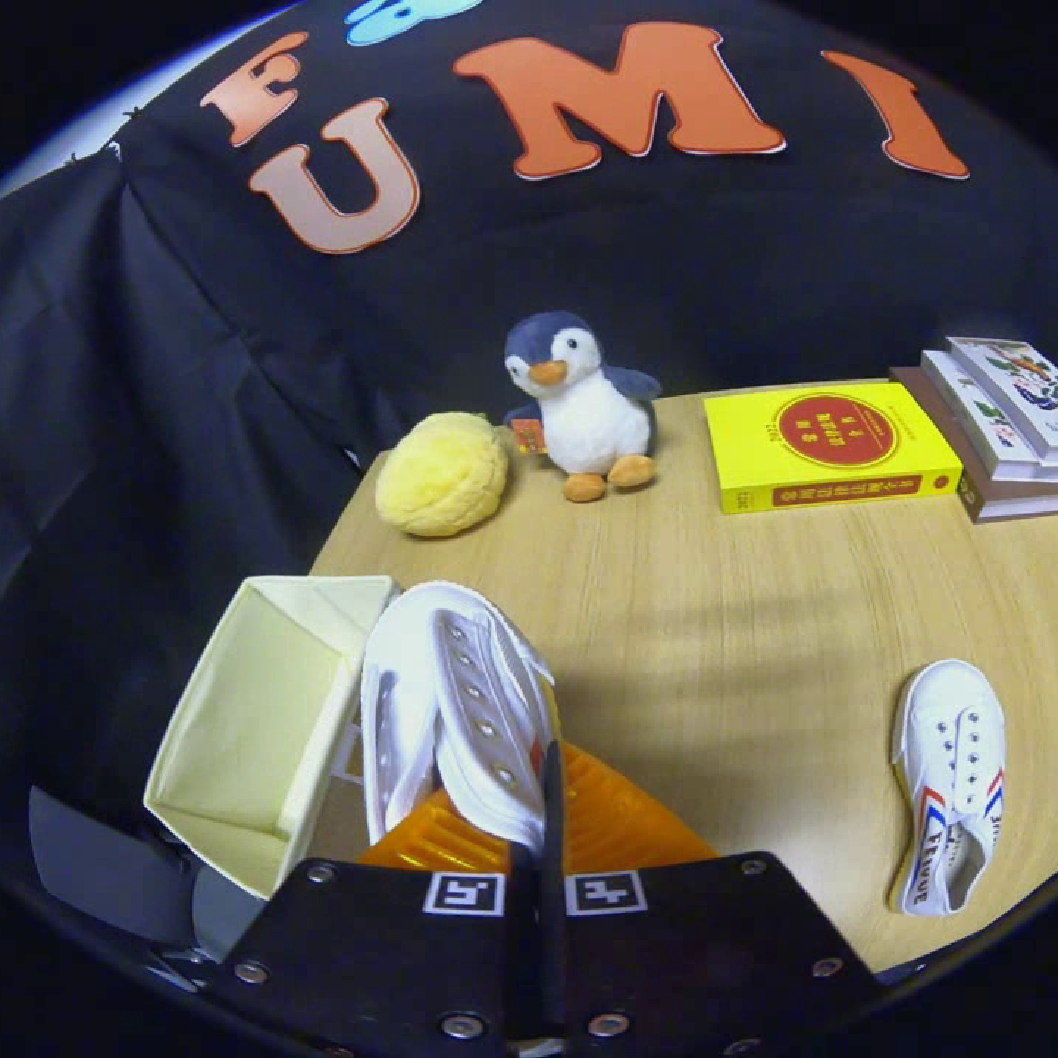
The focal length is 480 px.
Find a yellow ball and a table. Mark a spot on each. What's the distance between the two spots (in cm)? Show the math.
Yellow ball: at (444, 475), depth ≈ 51.9 cm
Table: at (739, 617), depth ≈ 37.7 cm
Difference across the image ≈ 31.5 cm
Depth difference = 51.9 - 37.7 = 14.2 cm
Distance = √(difference across the image² + depth difference²) = √(31.5² + 14.2²) = 34.6 cm
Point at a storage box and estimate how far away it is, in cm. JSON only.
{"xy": [256, 720], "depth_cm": 37.5}
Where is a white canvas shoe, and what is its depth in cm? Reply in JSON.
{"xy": [456, 707], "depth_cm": 12.2}
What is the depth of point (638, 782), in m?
0.318
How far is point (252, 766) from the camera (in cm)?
35.9
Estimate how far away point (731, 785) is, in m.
0.288
